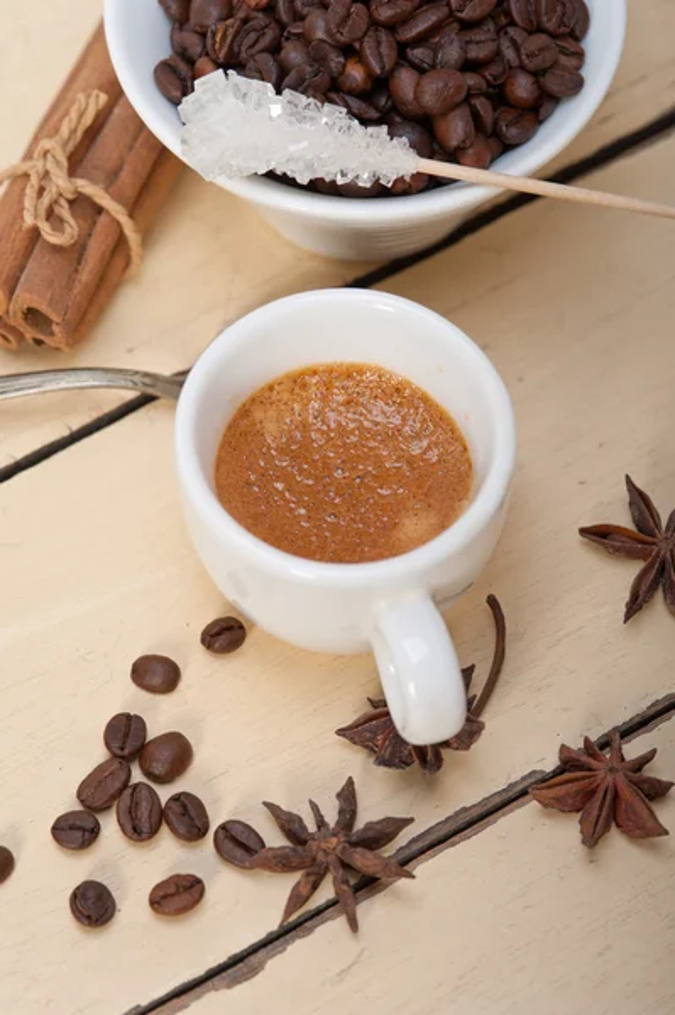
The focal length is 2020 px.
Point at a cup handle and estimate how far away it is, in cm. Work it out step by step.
Pixel: (420, 670)
Edge pixels: (401, 601), (437, 743)
Apparent size = sqrt((437 - 401)^2 + (743 - 601)^2) = 146 px
Real size ≈ 2.5 cm
Distance from the camera = focal length * real size / apparent size = 2020 * 2.5 / 146 = 34.6 cm
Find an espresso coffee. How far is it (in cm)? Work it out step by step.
Pixel: (344, 466)
Edge pixels: (219, 459), (469, 469)
Apparent size = sqrt((469 - 219)^2 + (469 - 459)^2) = 250 px
Real size ≈ 4.8 cm
Distance from the camera = focal length * real size / apparent size = 2020 * 4.8 / 250 = 38.8 cm
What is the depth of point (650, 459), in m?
0.426
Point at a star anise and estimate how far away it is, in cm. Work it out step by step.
Pixel: (432, 755)
Edge pixels: (374, 758), (504, 652)
Apparent size = sqrt((504 - 374)^2 + (758 - 652)^2) = 168 px
Real size ≈ 3.2 cm
Distance from the camera = focal length * real size / apparent size = 2020 * 3.2 / 168 = 38.5 cm
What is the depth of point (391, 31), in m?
0.407
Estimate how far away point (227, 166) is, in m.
0.393
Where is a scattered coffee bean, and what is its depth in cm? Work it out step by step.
Pixel: (139, 812)
Edge pixels: (137, 784), (141, 841)
Apparent size = sqrt((141 - 137)^2 + (841 - 784)^2) = 57 px
Real size ≈ 1.1 cm
Distance from the camera = focal length * real size / apparent size = 2020 * 1.1 / 57 = 39.0 cm
